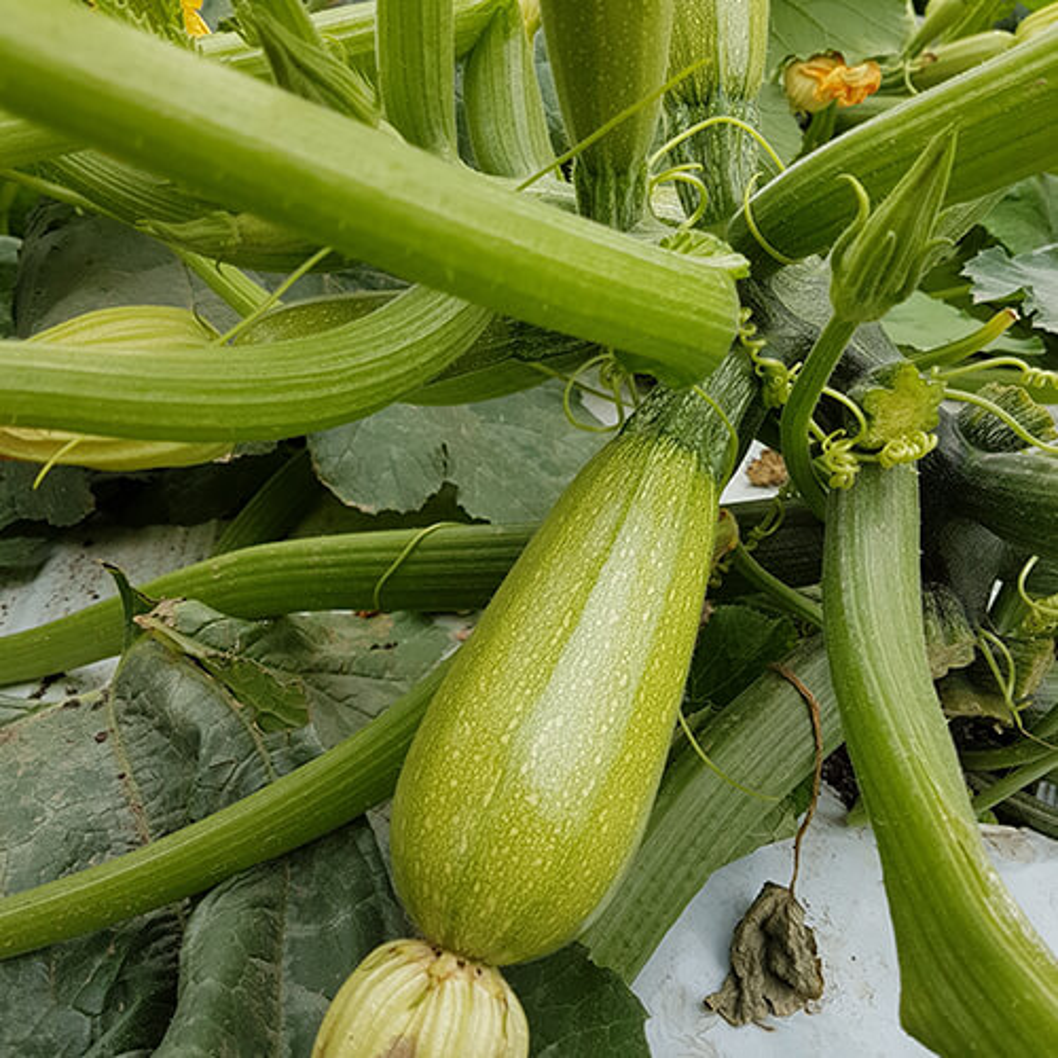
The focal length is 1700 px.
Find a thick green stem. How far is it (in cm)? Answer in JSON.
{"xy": [807, 409], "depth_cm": 48.3}
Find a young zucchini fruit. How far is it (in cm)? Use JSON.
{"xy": [568, 701], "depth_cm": 44.1}
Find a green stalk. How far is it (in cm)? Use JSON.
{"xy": [716, 805], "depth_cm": 53.2}
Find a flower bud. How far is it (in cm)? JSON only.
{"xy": [891, 240], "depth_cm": 40.7}
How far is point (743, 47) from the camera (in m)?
0.550
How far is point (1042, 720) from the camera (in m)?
0.577
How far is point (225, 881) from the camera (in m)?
0.531
